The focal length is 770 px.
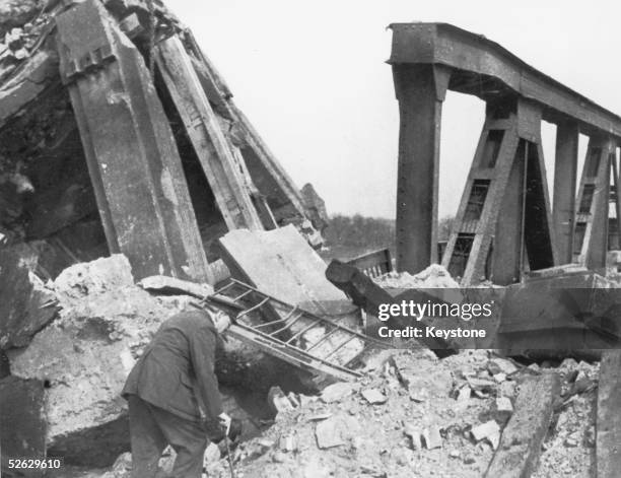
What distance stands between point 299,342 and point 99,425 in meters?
1.44

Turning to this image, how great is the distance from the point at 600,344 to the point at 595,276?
16.5 inches

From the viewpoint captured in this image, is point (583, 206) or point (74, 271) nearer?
point (74, 271)

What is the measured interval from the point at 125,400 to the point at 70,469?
640mm

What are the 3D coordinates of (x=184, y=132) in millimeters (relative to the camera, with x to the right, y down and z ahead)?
(-1304, -1100, 7965)

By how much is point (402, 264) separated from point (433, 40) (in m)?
1.81

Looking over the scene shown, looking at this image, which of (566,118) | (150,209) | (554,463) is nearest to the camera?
(554,463)

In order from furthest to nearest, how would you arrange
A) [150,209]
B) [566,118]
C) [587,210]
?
[587,210]
[566,118]
[150,209]

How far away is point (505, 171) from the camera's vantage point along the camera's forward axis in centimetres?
664

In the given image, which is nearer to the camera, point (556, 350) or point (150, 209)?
point (556, 350)

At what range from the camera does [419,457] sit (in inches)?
152

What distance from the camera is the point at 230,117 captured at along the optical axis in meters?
8.49

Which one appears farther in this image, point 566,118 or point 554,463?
point 566,118

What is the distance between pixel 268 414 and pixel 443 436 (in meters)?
1.86

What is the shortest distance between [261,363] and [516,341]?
1.81 metres

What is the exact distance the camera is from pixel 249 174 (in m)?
8.35

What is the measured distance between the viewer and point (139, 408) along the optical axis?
4.15m

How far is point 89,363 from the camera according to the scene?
16.7 ft

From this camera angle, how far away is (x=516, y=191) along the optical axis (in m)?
7.05

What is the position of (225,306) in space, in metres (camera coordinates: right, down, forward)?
(-0.61, 0.49, 5.52)

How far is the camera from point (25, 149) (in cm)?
769

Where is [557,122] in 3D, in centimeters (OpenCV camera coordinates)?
(265, -125, 827)

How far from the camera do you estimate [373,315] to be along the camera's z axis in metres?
5.24
